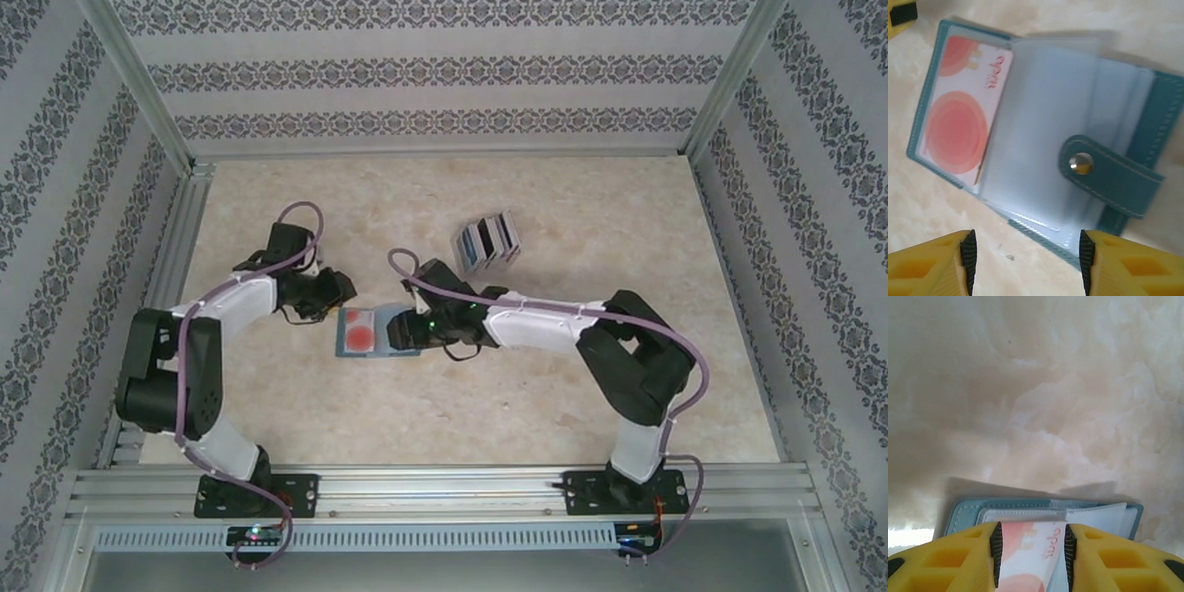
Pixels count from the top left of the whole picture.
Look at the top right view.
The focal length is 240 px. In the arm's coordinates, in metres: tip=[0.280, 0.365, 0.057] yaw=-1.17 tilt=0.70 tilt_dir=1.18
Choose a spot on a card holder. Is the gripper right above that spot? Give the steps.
Card holder: pixel (1165, 117)
Where the gripper would land: (1064, 220)
Offset right in the picture ~ 0.047 m
Offset up in the picture ~ 0.051 m
Picture right, in the arm's axes = (cos(yaw), sin(yaw)) = (cos(-1.17), sin(-1.17)) = (0.390, -0.921)
Picture up, in the arm's axes = (-sin(yaw), cos(yaw)) = (0.921, 0.390)
Move = offset right * picture right + offset up * picture up = 0.047 * (0.390, -0.921) + 0.051 * (0.921, 0.390) = (0.065, -0.023) m
Target = tip + move = (0.280, 0.365) + (0.065, -0.023) = (0.345, 0.342) m
Distance to move = sqrt(0.065**2 + (-0.023)**2) = 0.069 m
Lined up (within 0.02 m)? 0.069 >= 0.02, so no
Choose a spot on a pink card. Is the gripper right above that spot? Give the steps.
Pink card: pixel (956, 120)
Where the gripper would land: (1064, 220)
Offset right in the picture ~ -0.074 m
Offset up in the picture ~ 0.057 m
Picture right, in the arm's axes = (cos(yaw), sin(yaw)) = (cos(-1.17), sin(-1.17)) = (0.390, -0.921)
Picture up, in the arm's axes = (-sin(yaw), cos(yaw)) = (0.921, 0.390)
Move = offset right * picture right + offset up * picture up = -0.074 * (0.390, -0.921) + 0.057 * (0.921, 0.390) = (0.024, 0.090) m
Target = tip + move = (0.280, 0.365) + (0.024, 0.090) = (0.304, 0.455) m
Distance to move = sqrt(0.024**2 + 0.090**2) = 0.093 m
Lined up (within 0.02 m)? 0.093 >= 0.02, so no
